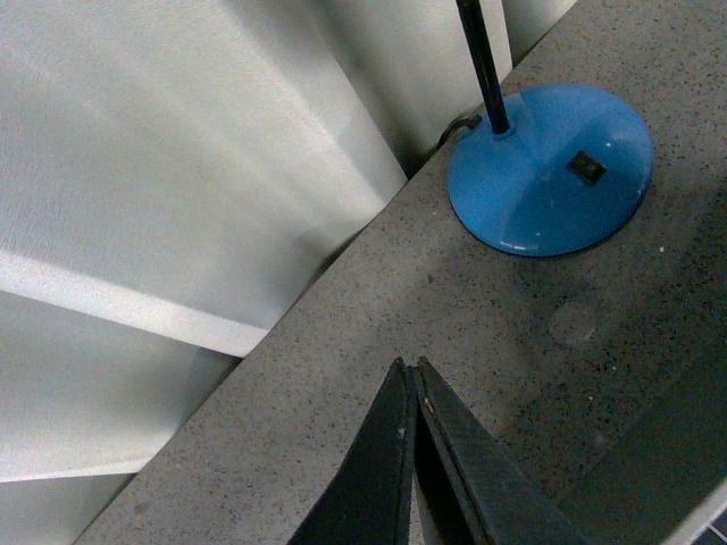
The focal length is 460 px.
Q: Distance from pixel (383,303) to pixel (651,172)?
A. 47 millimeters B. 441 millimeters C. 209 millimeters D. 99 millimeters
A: C.
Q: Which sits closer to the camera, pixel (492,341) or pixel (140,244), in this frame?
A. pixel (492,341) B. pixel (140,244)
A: B.
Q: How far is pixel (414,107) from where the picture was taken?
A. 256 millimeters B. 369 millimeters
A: B.
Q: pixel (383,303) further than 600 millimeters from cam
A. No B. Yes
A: A.
